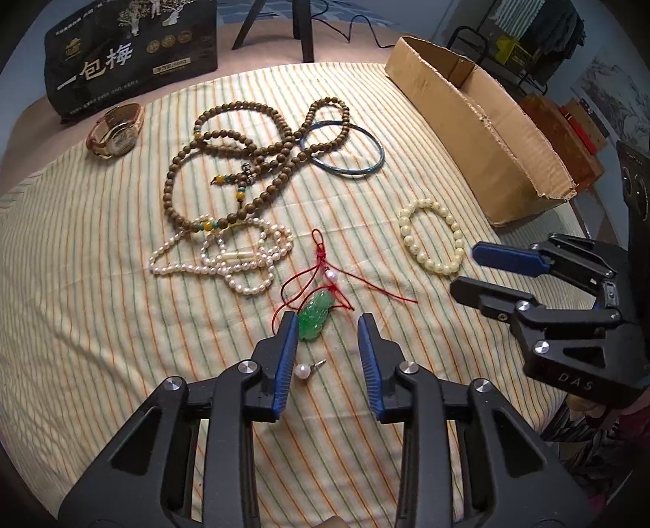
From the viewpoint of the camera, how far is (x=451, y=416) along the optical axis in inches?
2.43

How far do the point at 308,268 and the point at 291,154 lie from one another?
0.295ft

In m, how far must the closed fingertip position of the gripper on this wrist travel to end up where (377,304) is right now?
0.035

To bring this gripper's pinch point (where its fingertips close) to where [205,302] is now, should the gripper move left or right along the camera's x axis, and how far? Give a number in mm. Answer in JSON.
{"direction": "left", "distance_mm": 66}

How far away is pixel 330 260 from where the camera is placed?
149mm

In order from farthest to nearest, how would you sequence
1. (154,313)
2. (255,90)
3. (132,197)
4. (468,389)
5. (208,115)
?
(255,90), (208,115), (132,197), (154,313), (468,389)

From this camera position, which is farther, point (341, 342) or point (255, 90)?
point (255, 90)

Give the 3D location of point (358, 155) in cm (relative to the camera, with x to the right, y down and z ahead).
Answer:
(2.6, -8.1, 18.7)

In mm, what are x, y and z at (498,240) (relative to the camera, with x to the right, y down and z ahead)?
(159, -15, 191)

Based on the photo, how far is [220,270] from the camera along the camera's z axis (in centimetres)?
13.3

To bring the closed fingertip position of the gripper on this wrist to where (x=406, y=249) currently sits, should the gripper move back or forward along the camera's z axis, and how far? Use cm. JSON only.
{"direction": "forward", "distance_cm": 3.4}

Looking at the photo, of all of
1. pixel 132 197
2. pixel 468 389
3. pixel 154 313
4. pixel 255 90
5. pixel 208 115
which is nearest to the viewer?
pixel 468 389

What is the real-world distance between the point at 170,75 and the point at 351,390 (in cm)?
34.7

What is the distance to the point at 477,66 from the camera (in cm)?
25.1

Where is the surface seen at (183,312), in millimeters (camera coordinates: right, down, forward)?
(-79, 31, 121)

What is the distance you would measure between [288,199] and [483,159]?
168mm

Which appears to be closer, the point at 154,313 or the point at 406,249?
the point at 154,313

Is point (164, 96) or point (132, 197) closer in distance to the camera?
point (132, 197)

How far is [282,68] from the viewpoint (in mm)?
220

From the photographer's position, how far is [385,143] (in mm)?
200

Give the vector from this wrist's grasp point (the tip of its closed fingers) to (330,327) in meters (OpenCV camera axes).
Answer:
(0.003, 0.005, 0.004)

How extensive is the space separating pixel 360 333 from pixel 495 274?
14.4cm

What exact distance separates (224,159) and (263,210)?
5.6 centimetres

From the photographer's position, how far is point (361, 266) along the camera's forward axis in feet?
0.496

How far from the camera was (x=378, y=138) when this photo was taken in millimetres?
201

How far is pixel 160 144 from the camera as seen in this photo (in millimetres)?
158

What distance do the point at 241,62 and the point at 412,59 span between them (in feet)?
0.667
